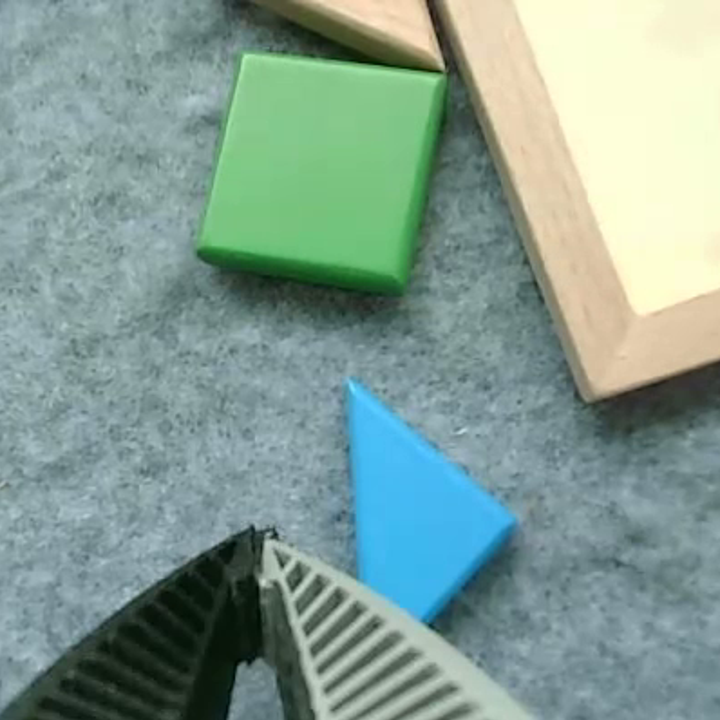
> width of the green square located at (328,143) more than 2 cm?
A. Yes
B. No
A
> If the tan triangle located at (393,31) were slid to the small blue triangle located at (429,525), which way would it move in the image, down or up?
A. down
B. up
A
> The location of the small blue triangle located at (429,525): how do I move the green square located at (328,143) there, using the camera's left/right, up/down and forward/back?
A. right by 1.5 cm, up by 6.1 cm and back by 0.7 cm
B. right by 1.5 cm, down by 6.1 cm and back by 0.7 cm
B
